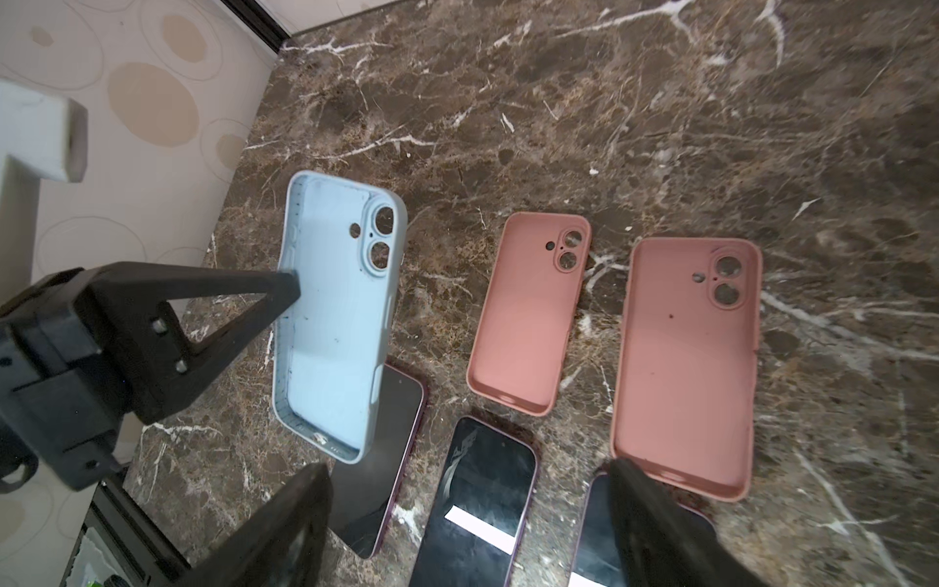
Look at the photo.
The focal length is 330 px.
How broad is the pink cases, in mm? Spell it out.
seventy-five millimetres

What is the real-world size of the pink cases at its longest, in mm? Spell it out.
one hundred fifty-four millimetres

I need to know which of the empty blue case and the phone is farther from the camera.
the phone

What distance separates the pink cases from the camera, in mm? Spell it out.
two hundred sixty-nine millimetres

